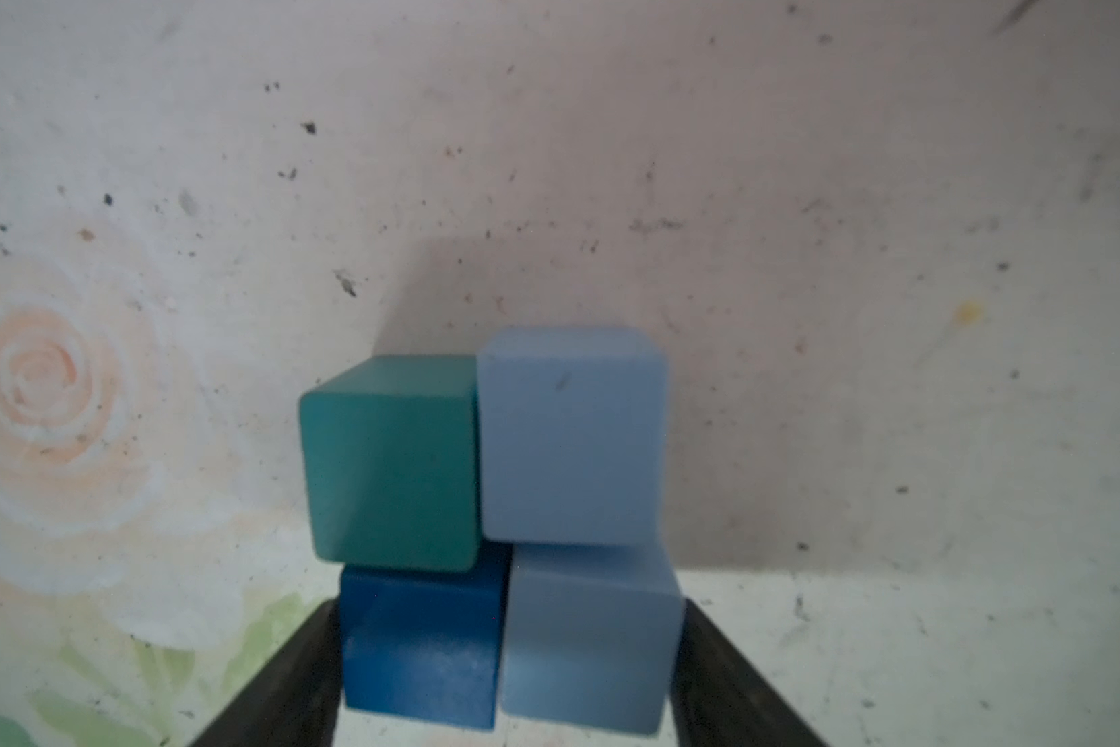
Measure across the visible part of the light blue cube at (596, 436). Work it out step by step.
Actual size ≈ 3.0 cm
Edge pixels: (479, 436), (665, 436)
Apparent size = 665 − 479 = 186 px
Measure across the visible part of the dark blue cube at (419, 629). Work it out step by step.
Actual size ≈ 3.0 cm
Edge pixels: (340, 622), (500, 637)
Apparent size = √((500 − 340)² + (637 − 622)²) = 161 px
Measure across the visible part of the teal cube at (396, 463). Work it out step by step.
Actual size ≈ 3.0 cm
Edge pixels: (304, 466), (477, 462)
Apparent size = √((477 − 304)² + (466 − 462)²) = 173 px
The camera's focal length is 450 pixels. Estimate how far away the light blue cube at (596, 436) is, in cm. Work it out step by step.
Depth = focal length × actual size / apparent size = 450 × 3.0 / 186 = 7.3 cm
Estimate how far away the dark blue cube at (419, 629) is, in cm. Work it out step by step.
Depth = focal length × actual size / apparent size = 450 × 3.0 / 161 = 8.4 cm
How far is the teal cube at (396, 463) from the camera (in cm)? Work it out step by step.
Depth = focal length × actual size / apparent size = 450 × 3.0 / 173 = 7.8 cm
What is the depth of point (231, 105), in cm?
9.6
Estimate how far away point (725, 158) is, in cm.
8.8
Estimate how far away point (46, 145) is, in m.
0.10
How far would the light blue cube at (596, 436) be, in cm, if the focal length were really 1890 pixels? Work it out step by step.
Depth = focal length × actual size / apparent size = 1890 × 3.0 / 186 = 30.5 cm
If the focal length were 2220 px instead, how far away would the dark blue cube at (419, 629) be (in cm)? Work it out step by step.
Depth = focal length × actual size / apparent size = 2220 × 3.0 / 161 = 41.4 cm
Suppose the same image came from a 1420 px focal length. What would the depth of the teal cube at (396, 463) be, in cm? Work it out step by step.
Depth = focal length × actual size / apparent size = 1420 × 3.0 / 173 = 24.6 cm
